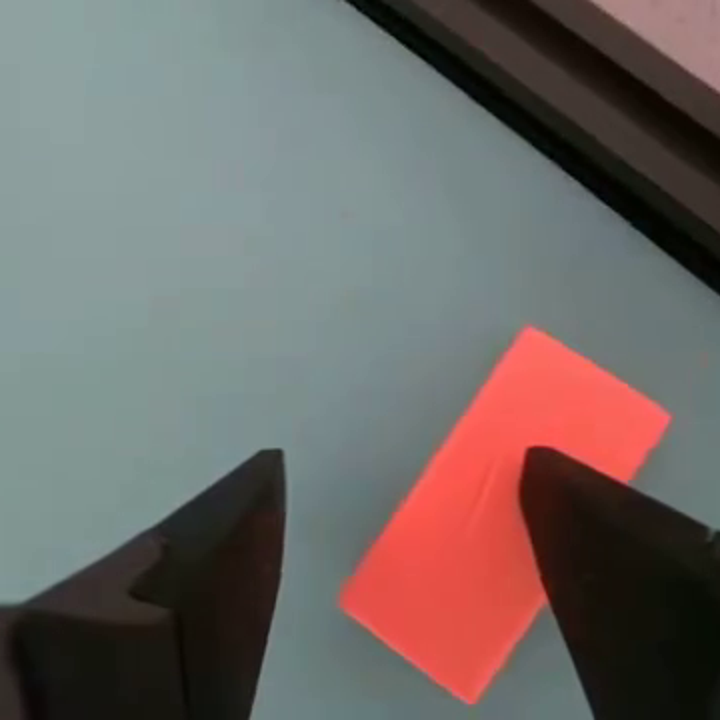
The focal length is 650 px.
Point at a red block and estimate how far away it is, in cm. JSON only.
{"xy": [509, 513], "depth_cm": 10.3}
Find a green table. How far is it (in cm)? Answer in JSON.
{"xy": [1, 239], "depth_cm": 13.3}
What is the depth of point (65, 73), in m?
0.132
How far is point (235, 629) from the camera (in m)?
0.074
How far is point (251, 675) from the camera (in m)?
0.083
